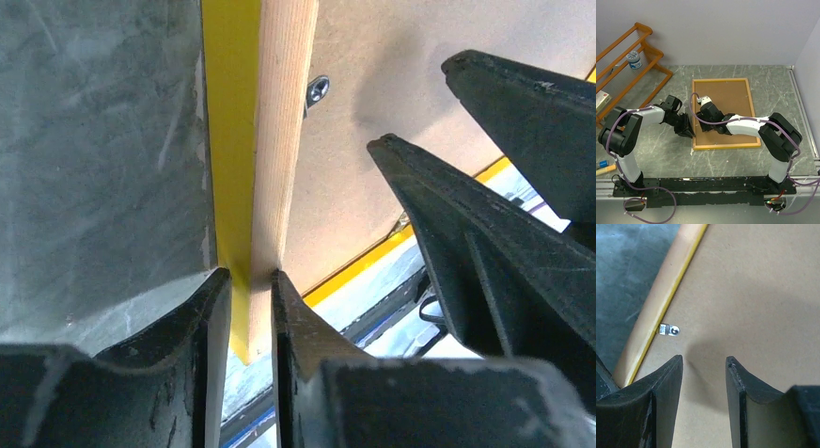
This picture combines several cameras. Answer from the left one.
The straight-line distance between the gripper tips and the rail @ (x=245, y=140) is 0.064 m.
